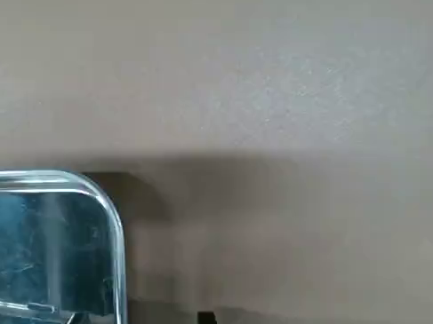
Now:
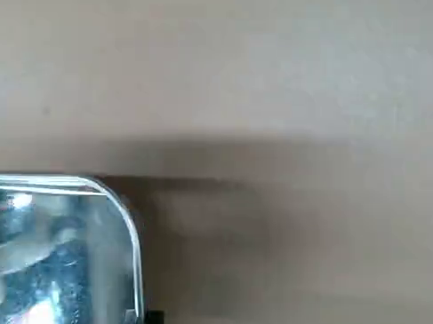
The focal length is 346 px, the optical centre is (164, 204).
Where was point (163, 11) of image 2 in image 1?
out of view
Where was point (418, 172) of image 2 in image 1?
[368, 149]
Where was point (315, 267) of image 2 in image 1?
[254, 276]
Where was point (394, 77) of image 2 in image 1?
[332, 31]
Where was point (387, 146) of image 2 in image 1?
[329, 118]
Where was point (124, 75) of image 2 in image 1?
[6, 38]
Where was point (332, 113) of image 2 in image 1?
[263, 78]
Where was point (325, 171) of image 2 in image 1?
[259, 152]
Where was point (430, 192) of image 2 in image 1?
[384, 173]
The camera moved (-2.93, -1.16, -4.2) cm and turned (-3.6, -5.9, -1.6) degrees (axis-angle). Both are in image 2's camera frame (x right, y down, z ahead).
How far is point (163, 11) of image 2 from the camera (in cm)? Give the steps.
Match in image 1: out of view, so can't triangulate
Estimated depth: about 18.1 cm
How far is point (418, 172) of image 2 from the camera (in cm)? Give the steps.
Match in image 1: (368, 149)
Lens distortion: small
With the camera's turn undone = (368, 149) rotated by (3.6, 5.9, 1.6) degrees = (424, 128)
Disparity in y = 128 - 172 = -44 px
Pixels from centre = 128 - 204 = -76 px
Depth = (focal length * move down - pixels from centre * move ahead) / disparity = (346 * (-1.16) - (-76) * (-4.2)) / (-44) = (-401.36 - 319.2) / (-44) = -720.56 / (-44) = 16.4 cm
